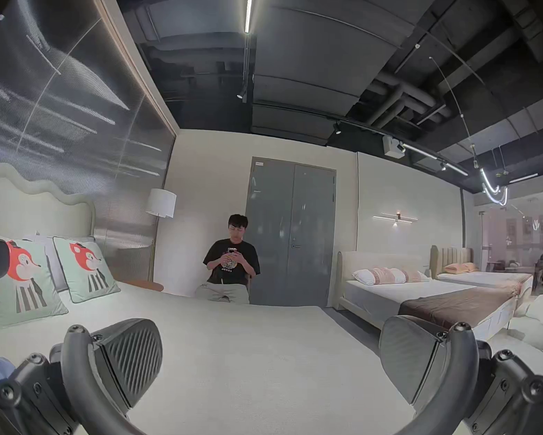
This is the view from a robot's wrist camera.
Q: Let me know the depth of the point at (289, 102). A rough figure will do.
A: 234 centimeters or so.
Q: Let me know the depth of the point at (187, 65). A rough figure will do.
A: 255 centimeters or so.
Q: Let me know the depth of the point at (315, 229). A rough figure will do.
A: 311 centimeters or so.
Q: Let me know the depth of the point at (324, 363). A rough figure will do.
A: 60 centimeters or so.
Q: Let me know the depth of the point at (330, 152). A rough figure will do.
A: 333 centimeters or so.
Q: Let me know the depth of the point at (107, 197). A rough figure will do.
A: 154 centimeters or so.
